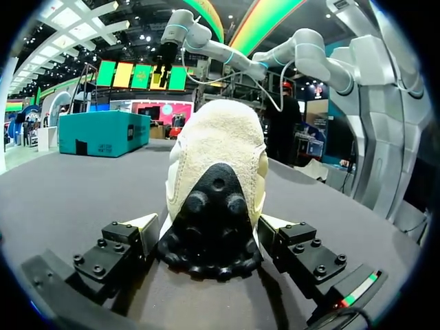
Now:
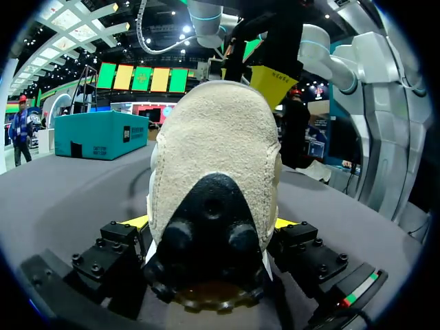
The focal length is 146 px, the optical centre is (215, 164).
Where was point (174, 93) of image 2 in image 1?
[174, 90]
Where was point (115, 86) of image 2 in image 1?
[114, 84]
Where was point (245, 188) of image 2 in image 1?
[238, 173]
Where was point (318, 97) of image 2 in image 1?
[318, 96]
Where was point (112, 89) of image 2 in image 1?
[111, 86]
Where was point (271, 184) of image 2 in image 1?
[257, 173]
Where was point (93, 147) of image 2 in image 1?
[99, 145]
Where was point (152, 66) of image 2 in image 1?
[151, 64]
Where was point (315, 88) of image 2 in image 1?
[315, 87]
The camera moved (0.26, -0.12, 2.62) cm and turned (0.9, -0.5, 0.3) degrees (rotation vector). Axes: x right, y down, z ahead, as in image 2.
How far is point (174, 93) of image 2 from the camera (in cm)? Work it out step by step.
Same point in image 1: (174, 90)
Lens distortion: too large to triangulate
Estimated depth ≈ 472.5 cm
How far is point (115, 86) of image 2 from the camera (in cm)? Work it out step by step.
Same point in image 1: (114, 84)
Lens distortion: too large to triangulate
Estimated depth ≈ 416.2 cm
